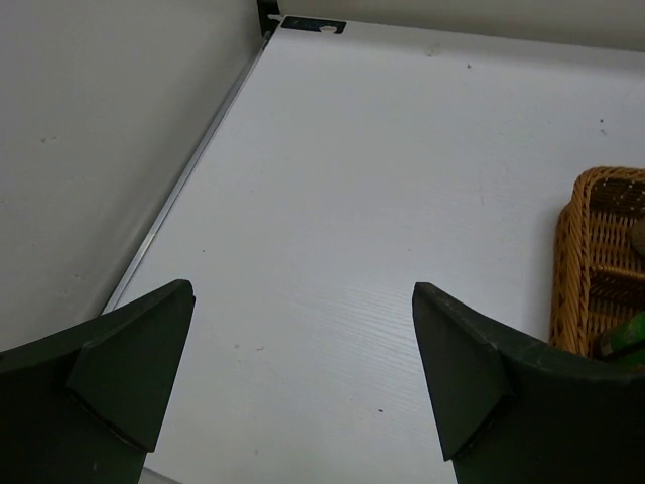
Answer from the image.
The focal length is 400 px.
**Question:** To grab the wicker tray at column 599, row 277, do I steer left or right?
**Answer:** Right.

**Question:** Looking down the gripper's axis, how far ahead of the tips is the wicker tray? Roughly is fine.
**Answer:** 5 inches.

